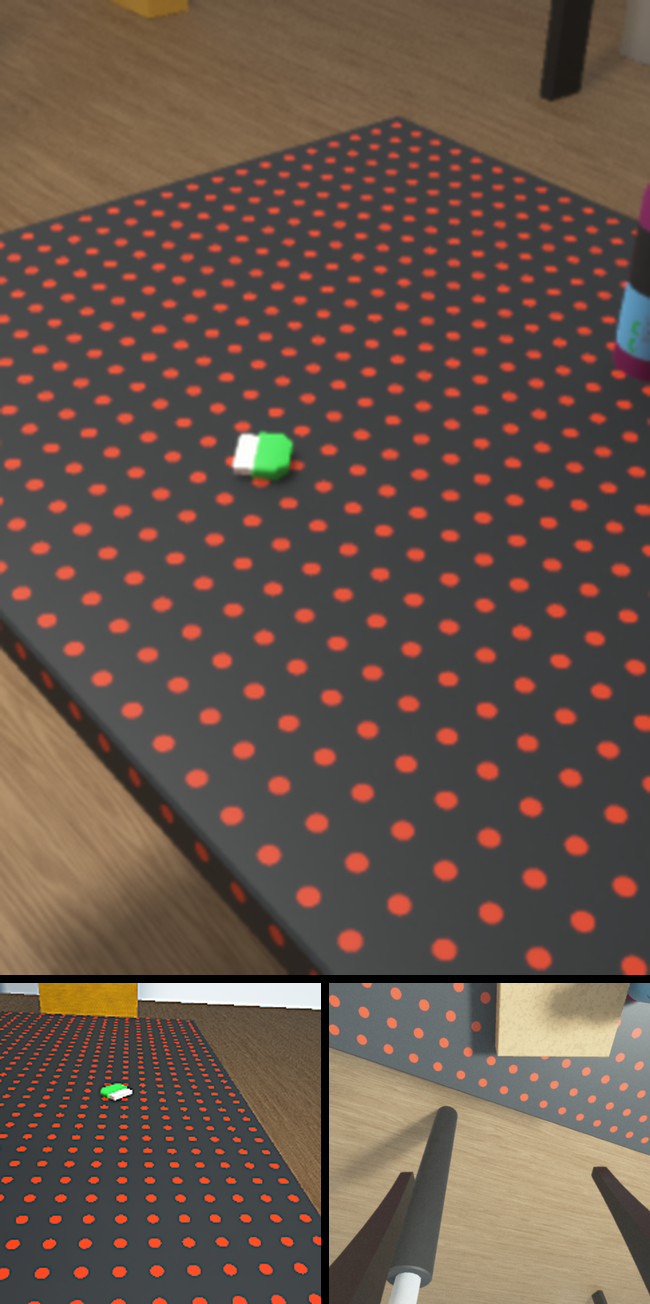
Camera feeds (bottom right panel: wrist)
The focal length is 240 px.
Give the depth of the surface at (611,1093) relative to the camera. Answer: 0.272 m from the camera.
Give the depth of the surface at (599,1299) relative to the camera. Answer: 1.944 m from the camera.
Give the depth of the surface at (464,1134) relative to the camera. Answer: 1.061 m from the camera.
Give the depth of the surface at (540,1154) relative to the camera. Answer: 1.141 m from the camera.
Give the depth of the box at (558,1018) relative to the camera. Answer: 0.191 m from the camera.
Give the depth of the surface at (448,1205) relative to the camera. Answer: 1.323 m from the camera.
